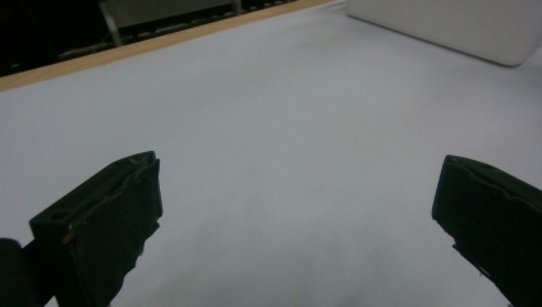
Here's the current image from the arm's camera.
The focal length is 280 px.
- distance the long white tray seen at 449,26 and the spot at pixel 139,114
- Roughly 390 mm in a straight line.
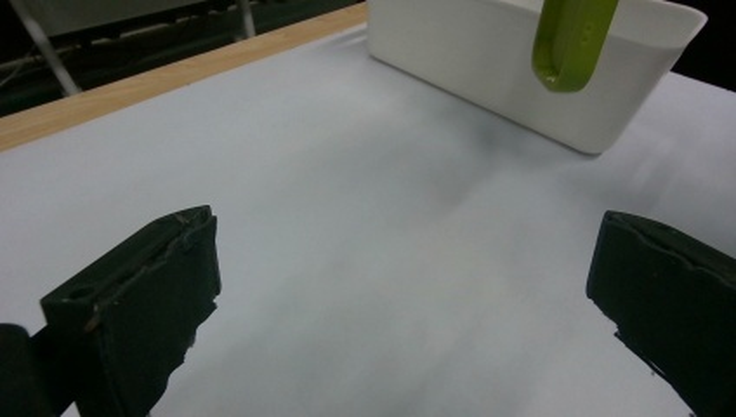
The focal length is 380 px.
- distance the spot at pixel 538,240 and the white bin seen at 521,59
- Roughly 147 mm in a straight line.
